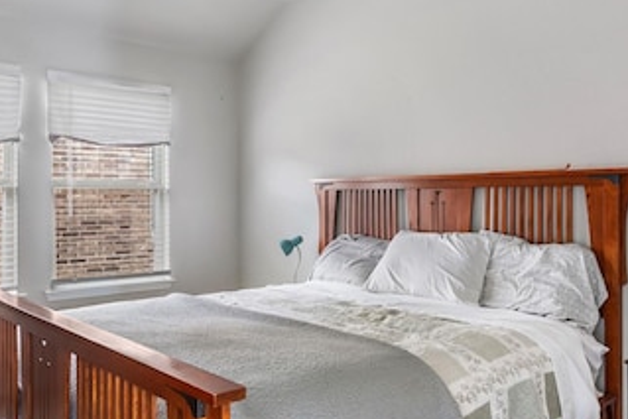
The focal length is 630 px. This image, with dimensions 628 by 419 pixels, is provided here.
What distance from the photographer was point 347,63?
13.9ft

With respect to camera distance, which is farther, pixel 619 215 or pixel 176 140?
pixel 176 140

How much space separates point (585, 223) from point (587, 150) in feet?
1.15

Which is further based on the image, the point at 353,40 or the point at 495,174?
the point at 353,40

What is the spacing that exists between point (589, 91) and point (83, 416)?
2.60 meters

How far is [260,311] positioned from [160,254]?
2.11 m

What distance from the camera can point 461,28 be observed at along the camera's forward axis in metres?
3.55

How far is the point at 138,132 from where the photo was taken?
4539mm

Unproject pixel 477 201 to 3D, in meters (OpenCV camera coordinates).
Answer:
(0.89, -0.05, 3.46)

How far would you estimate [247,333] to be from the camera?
2.43 m

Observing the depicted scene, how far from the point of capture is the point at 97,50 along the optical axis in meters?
4.28

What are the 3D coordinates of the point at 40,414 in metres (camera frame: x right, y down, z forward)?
(-0.93, 0.69, 2.15)

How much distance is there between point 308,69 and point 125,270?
198 centimetres

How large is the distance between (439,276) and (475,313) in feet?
1.11

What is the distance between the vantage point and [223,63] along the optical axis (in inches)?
198

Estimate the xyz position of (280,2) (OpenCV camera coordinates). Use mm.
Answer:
(-252, -1551, 4592)

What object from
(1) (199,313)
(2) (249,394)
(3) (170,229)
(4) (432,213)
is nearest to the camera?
(2) (249,394)

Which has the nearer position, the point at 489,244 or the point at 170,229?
the point at 489,244

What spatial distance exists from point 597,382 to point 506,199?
3.15 feet

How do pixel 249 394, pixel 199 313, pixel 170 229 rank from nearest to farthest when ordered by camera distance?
pixel 249 394 < pixel 199 313 < pixel 170 229

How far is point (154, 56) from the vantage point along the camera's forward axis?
4597 millimetres

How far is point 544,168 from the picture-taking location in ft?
10.5

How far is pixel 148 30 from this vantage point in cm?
441
